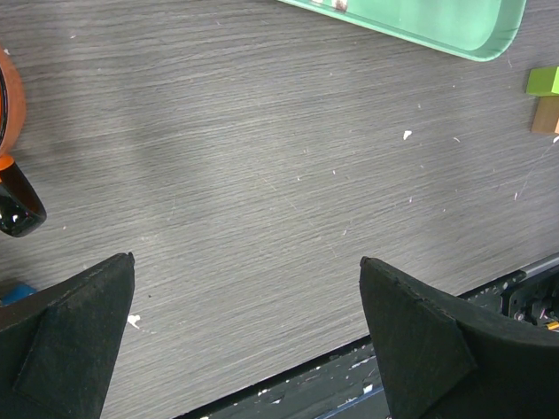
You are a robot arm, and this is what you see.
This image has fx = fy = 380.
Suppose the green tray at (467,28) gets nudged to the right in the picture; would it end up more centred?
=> no
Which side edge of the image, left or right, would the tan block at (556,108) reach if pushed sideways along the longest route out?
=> left
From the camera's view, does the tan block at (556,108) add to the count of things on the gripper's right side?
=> yes
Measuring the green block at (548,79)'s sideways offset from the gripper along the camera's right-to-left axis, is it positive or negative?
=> negative
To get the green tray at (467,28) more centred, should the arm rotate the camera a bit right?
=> yes
